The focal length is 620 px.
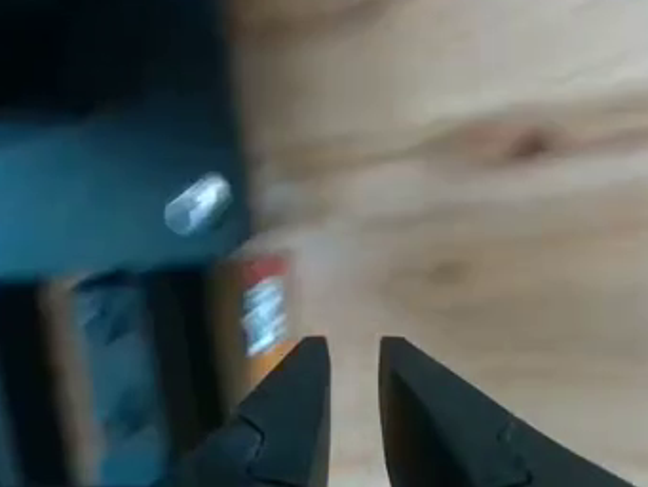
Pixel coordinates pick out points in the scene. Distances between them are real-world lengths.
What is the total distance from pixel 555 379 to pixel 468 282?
28 mm

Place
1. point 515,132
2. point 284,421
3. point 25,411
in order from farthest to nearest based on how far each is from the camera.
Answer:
point 25,411
point 515,132
point 284,421

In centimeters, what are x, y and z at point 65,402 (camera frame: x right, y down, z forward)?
(-7.8, 4.8, 18.1)

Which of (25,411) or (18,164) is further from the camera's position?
(25,411)

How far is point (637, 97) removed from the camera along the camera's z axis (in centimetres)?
12.0

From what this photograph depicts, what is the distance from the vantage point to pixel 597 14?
0.12 metres

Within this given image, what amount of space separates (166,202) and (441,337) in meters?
0.07

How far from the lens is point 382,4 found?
133mm

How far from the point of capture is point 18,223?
0.15 metres

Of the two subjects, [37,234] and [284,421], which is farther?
[37,234]

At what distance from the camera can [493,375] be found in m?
0.14

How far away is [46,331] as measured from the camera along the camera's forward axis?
0.18 m

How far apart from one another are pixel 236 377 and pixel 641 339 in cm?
9.6

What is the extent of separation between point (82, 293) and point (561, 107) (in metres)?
0.12

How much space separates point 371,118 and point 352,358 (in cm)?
5.8

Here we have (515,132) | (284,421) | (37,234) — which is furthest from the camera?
(37,234)

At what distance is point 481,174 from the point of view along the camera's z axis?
0.435 feet

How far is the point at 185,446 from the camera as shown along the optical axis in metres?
0.15

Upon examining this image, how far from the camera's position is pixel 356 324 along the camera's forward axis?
0.15 metres

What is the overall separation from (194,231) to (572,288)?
8.2 cm

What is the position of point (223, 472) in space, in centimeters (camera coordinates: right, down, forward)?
(-1.0, 2.3, 6.0)

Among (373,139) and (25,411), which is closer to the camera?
(373,139)

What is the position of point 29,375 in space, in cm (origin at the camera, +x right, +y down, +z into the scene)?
(-8.7, 3.9, 17.6)
